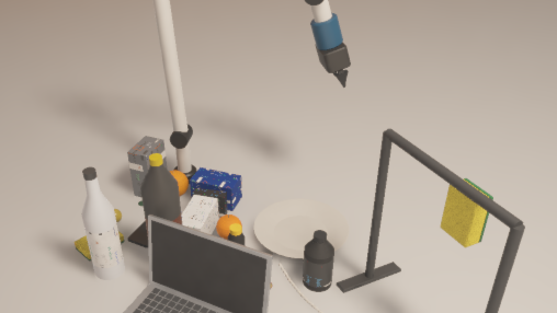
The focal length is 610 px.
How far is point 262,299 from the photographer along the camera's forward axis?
128.4 cm

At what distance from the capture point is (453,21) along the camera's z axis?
9.280ft

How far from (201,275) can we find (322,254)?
27.5 cm

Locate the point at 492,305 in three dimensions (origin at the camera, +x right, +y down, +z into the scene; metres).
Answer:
(0.365, 0.259, 1.094)

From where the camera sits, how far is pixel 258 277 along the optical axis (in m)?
1.268

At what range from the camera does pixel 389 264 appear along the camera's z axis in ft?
4.899

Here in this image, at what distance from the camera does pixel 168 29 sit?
1.539m

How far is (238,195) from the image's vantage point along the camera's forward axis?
5.568 ft

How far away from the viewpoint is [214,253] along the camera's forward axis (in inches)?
51.08

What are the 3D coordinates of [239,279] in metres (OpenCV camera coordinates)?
(-0.083, 0.264, 1.293)

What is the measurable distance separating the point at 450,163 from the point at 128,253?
98.0 cm

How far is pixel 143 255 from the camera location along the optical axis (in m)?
1.518

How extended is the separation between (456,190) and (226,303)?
546 mm
